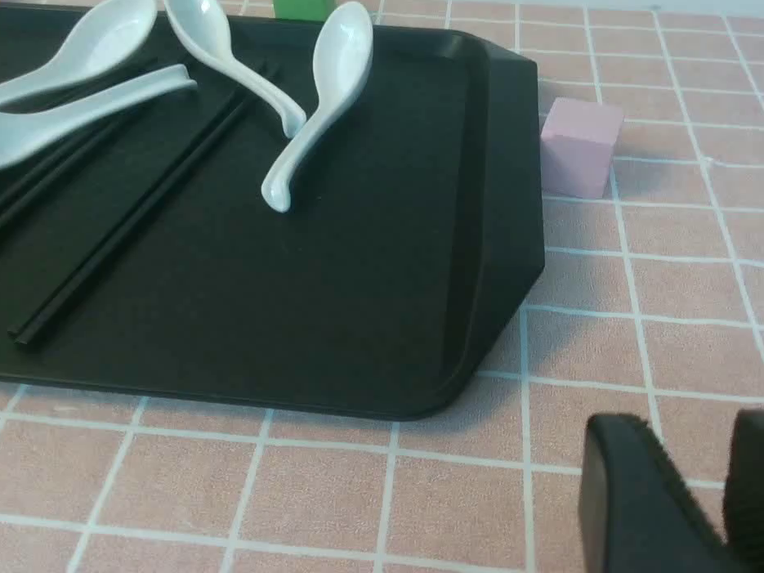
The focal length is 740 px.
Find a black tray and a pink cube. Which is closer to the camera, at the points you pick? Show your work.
Black tray: at (340, 311), depth ≈ 32.6 cm
Pink cube: at (579, 148), depth ≈ 36.8 cm
Depths: 32.6 < 36.8
Answer: black tray
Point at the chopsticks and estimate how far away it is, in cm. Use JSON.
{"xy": [127, 221], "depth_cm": 36.8}
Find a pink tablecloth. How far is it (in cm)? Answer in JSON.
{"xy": [668, 311], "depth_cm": 32.5}
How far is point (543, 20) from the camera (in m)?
0.539
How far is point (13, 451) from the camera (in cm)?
28.9
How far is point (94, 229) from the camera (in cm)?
36.7
